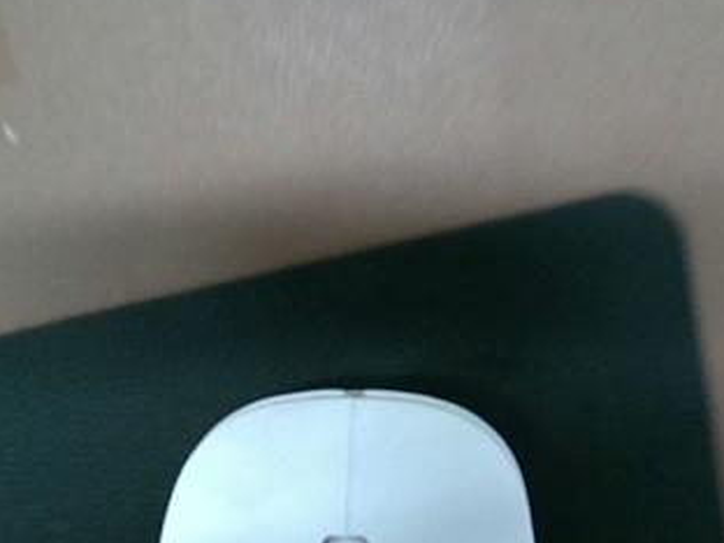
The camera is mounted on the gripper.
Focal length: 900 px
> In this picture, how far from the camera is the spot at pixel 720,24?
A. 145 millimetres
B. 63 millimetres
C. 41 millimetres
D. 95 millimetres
A
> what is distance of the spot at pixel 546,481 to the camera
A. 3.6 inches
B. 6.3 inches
B
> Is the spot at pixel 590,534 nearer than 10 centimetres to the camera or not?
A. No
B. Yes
A
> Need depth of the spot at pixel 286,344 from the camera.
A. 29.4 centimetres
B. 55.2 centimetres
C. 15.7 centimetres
C
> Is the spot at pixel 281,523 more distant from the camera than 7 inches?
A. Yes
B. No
B
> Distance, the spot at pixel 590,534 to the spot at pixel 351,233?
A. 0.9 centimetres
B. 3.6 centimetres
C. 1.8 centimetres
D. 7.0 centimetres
D
